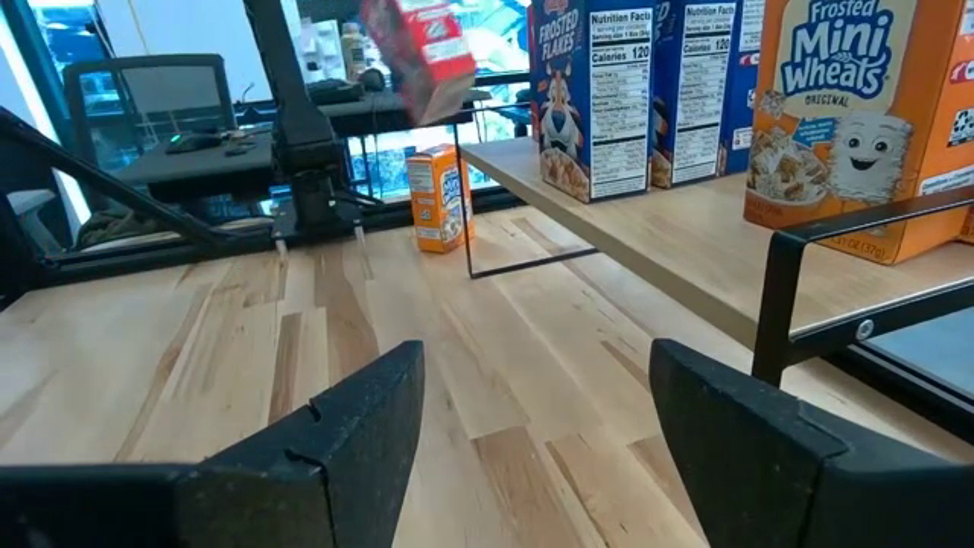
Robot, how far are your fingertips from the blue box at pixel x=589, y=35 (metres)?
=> That's about 0.204 m.
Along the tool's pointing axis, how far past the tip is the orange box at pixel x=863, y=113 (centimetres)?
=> Close to 9.6 cm.
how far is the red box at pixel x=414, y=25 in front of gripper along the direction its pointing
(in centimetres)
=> Around 33.4 cm to go.
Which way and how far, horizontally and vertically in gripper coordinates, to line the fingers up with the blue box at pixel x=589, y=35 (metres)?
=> Go 0.037 m right and 0.082 m up.
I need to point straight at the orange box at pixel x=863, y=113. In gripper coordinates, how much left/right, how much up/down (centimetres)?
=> You'd move 12.7 cm right and 4.8 cm up.
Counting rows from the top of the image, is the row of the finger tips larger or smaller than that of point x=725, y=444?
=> The row number is smaller for the finger tips.
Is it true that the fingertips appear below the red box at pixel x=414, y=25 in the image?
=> Yes.
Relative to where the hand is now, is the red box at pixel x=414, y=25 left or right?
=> The red box at pixel x=414, y=25? left.
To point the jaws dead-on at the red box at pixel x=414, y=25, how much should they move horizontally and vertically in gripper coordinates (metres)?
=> It's 0.074 m left and 0.104 m up in the gripper's frame.
